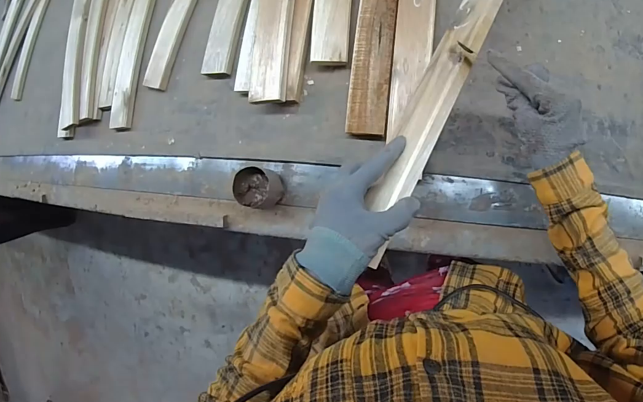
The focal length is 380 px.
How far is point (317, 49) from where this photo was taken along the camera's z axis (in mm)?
478

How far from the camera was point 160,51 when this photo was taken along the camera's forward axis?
1.915 feet

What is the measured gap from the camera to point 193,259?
1.539 meters

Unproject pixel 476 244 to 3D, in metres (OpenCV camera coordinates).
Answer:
(0.197, 0.056, 0.453)

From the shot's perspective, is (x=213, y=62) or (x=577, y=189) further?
(x=213, y=62)

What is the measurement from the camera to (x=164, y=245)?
1603 mm

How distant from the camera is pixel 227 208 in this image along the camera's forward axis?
0.552 metres

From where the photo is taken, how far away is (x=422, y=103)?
364 mm

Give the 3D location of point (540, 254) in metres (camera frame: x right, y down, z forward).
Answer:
(0.283, 0.069, 0.430)

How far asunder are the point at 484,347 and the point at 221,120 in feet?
1.585

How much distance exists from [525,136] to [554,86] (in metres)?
0.058

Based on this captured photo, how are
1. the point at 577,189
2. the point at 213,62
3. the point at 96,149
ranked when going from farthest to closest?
the point at 96,149 → the point at 213,62 → the point at 577,189

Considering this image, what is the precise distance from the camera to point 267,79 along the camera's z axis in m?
0.488

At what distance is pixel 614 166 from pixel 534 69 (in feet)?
0.708

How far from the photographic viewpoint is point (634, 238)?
1.253 feet

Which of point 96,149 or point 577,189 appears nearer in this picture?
point 577,189

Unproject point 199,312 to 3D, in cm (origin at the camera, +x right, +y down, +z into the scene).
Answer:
(-55.6, 47.6, 155.9)

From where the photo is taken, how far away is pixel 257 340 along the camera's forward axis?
32.9 cm

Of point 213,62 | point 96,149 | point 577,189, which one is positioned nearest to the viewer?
point 577,189

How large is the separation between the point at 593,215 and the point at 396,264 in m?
1.016

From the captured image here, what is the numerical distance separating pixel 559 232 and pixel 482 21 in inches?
9.58

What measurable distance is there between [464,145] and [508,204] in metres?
0.095
